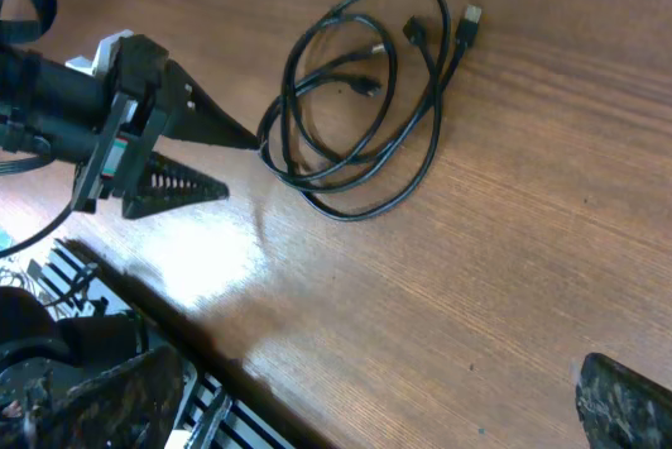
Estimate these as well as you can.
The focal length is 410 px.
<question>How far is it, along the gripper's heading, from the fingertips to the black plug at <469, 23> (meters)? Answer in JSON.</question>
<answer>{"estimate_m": 0.287}</answer>
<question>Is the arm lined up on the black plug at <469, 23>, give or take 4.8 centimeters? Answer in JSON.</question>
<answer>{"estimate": false}</answer>
